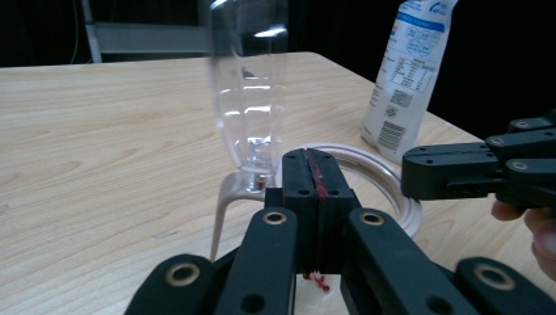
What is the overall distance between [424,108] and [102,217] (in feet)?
1.052

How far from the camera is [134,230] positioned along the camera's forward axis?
0.698ft

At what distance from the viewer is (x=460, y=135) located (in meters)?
0.443

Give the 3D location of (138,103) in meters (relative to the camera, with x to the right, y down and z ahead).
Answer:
(-0.177, -0.069, 0.358)

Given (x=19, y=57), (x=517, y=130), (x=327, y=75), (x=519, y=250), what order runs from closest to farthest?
1. (x=517, y=130)
2. (x=519, y=250)
3. (x=327, y=75)
4. (x=19, y=57)

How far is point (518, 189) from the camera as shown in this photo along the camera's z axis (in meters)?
0.126

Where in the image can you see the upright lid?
[249,84]

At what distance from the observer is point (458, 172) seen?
0.133 m

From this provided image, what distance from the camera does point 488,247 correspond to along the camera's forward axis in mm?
260

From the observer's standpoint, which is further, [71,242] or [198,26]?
[198,26]

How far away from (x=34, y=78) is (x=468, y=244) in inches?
20.82

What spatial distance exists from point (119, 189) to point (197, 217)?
0.072 m

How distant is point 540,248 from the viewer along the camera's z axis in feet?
0.458

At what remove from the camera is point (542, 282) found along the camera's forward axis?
0.784 ft

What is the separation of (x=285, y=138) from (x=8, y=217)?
0.848ft

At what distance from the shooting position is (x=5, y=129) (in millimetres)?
276

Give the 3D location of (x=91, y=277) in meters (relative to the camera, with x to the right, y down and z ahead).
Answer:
(-0.120, 0.077, 0.180)

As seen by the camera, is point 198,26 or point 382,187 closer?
point 382,187
